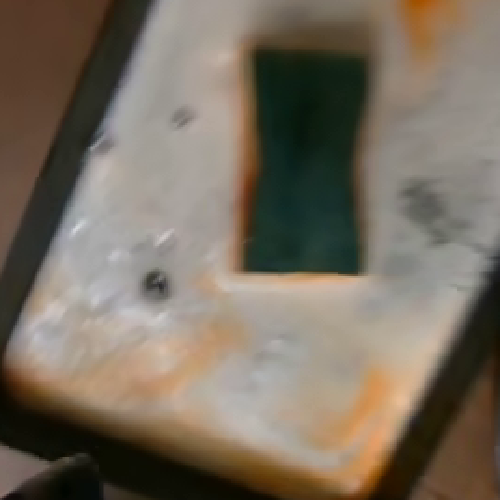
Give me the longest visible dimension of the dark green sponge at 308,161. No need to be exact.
9 centimeters.
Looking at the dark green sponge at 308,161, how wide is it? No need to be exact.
4 centimeters.
